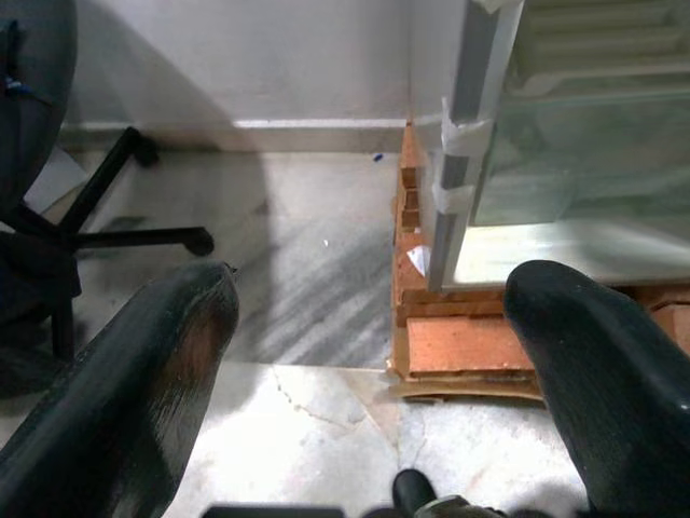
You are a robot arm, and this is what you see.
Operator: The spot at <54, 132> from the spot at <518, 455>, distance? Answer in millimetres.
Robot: Approximately 797 millimeters
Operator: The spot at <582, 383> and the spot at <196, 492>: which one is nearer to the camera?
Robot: The spot at <582, 383>
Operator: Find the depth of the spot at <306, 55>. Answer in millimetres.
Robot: Approximately 786 millimeters
